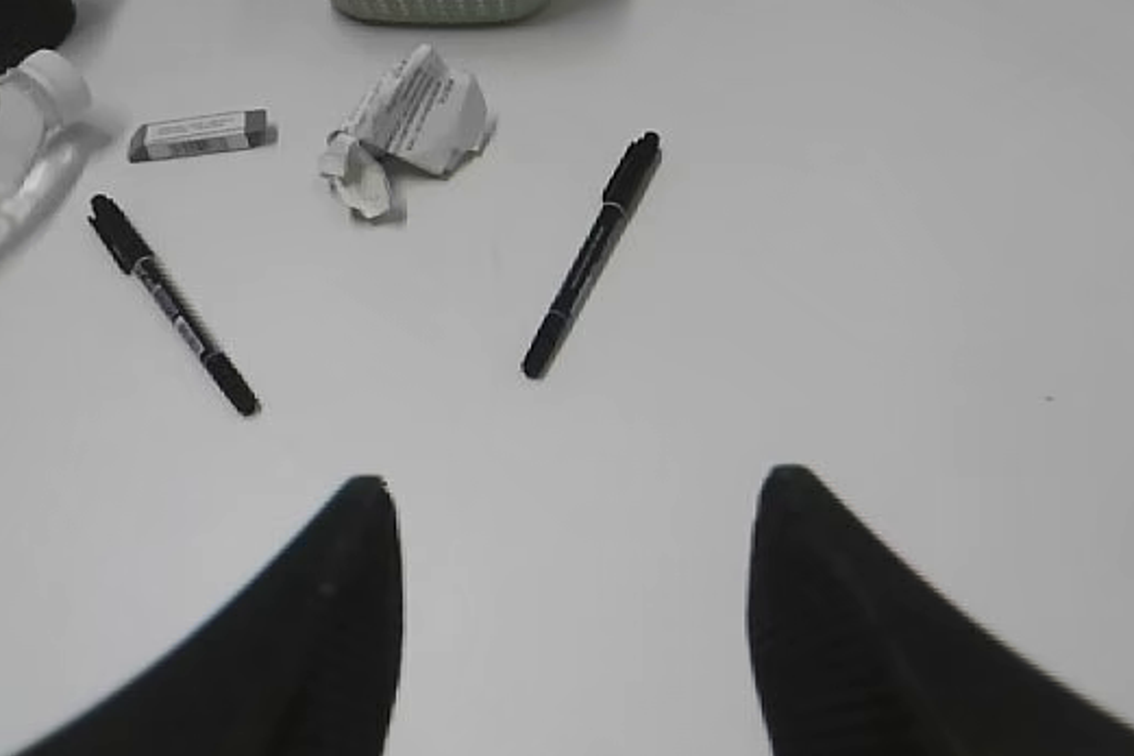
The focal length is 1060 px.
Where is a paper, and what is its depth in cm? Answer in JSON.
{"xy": [423, 116], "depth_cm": 46.5}
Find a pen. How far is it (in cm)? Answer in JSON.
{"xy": [138, 262], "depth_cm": 44.1}
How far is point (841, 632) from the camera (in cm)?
8.8
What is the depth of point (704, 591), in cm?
35.3
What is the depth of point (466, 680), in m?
0.34
